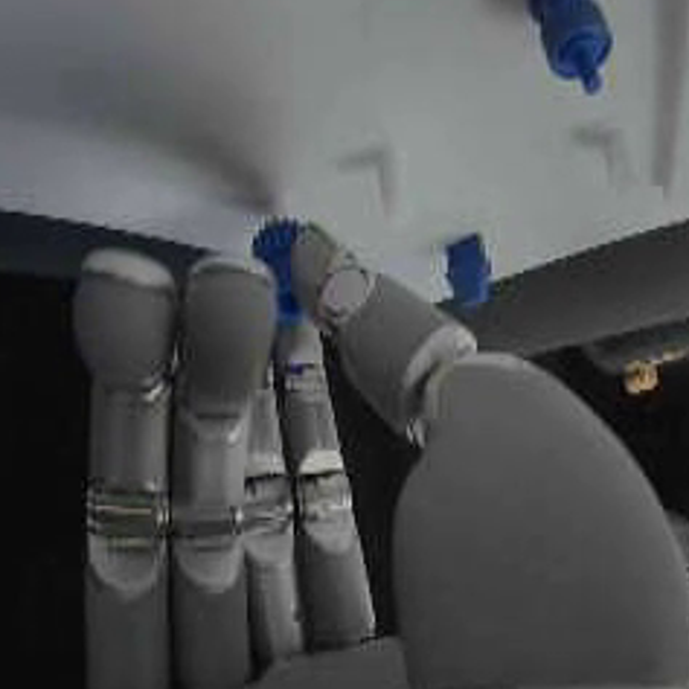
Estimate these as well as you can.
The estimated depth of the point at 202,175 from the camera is 11.2cm.
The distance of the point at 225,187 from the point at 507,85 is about 8.5cm.
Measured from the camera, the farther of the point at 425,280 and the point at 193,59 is the point at 425,280.
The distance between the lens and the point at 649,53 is 7.4cm.
